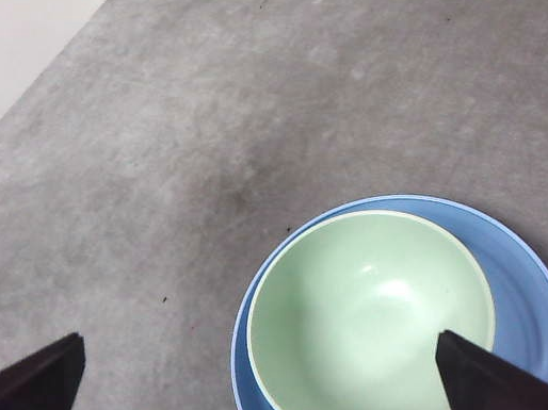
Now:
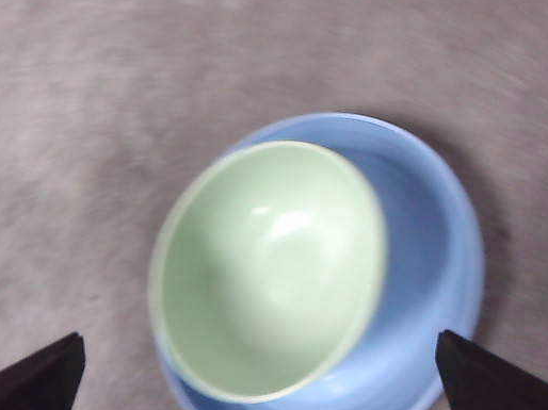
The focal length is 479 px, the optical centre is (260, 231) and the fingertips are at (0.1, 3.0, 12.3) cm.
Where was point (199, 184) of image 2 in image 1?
[310, 228]
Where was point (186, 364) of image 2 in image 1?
[263, 388]
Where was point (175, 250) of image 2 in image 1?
[270, 282]
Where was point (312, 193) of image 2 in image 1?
[419, 267]
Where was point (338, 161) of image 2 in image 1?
[459, 246]
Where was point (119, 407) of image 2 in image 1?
[166, 409]
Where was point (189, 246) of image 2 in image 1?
[284, 281]
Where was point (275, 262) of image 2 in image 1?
[363, 320]
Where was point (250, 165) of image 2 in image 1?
[364, 224]
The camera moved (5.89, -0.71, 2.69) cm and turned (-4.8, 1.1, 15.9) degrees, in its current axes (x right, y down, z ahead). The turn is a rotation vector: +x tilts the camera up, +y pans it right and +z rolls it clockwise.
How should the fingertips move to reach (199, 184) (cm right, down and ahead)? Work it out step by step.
In image 1: (310, 228)
Lens distortion: small
Without the rotation = (310, 228) rotated by (4.8, -1.1, -15.9) degrees = (293, 176)
Shift in x = 293 − 199 = 94 px
Pixels from centre = 293 − 260 = 33 px
Depth = (focal length × move right − pixels from centre × move ahead) ÷ shift = (479 × 5.89 − 33 × 2.69) ÷ 94 = (2821.31 − 88.77) ÷ 94 = 2732.54 ÷ 94 = 29.1 cm
Right of the camera = (x − centre x) × depth ÷ focal length = (199 − 260) × 29.1 ÷ 479 = -3.7 cm
Down from the camera = (y − centre y) × depth ÷ focal length = (184 − 231) × 29.1 ÷ 479 = -2.9 cm
Offset = (right, down, depth) − fingertips = (-3.7, -2.9, 29.1) − (0.1, 3.0, 12.3) = (-3.8, -5.9, 16.8) cm
Would closing now pinch that exact spot? no
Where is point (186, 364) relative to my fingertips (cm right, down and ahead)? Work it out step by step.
In image 1: (263, 388)
Lens distortion: small
Without the rotation = (263, 388) rotated by (4.8, -1.1, -15.9) degrees = (290, 340)
Shift in x = 290 − 186 = 104 px
Pixels from centre = 290 − 260 = 30 px
Depth = (focal length × move right − pixels from centre × move ahead) ÷ shift = (479 × 5.89 − 30 × 2.69) ÷ 104 = (2821.31 − 80.7) ÷ 104 = 2740.61 ÷ 104 = 26.4 cm
Right of the camera = (x − centre x) × depth ÷ focal length = (186 − 260) × 26.4 ÷ 479 = -4.1 cm
Down from the camera = (y − centre y) × depth ÷ focal length = (364 − 231) × 26.4 ÷ 479 = 7.3 cm
Offset = (right, down, depth) − fingertips = (-4.1, 7.3, 26.4) − (0.1, 3.0, 12.3) = (-4.2, 4.3, 14.1) cm
Would closing now pinch that exact spot? no
